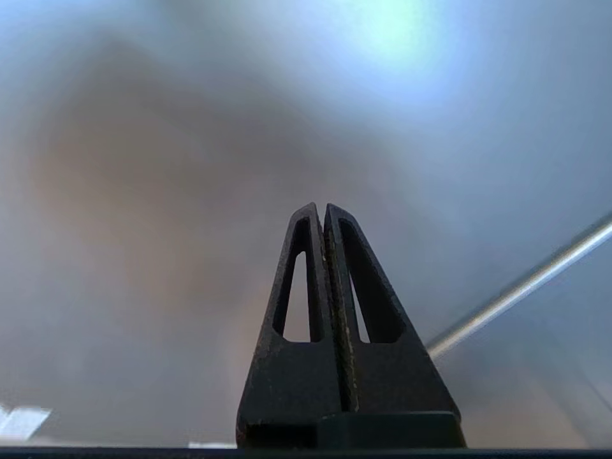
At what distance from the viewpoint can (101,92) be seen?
195mm

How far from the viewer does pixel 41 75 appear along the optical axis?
0.18 metres

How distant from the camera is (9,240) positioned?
0.24 meters

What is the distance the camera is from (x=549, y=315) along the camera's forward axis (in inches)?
12.36

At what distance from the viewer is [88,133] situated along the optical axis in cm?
20.6

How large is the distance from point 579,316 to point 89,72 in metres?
0.36

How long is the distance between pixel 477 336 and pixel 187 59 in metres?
0.27

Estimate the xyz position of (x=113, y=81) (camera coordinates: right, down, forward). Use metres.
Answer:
(-0.092, -0.071, 0.193)

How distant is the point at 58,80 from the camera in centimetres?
18.6

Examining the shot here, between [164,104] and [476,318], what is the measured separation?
0.25 m

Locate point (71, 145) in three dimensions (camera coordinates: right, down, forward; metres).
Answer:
(-0.122, -0.043, 0.208)

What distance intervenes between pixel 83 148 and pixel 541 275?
11.55 inches

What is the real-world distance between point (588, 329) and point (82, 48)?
39.8 cm

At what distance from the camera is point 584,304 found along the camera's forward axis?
1.028 feet

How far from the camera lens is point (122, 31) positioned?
181 mm

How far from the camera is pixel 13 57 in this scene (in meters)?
0.18

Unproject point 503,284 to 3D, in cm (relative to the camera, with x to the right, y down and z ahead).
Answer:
(13.5, 3.8, 29.1)
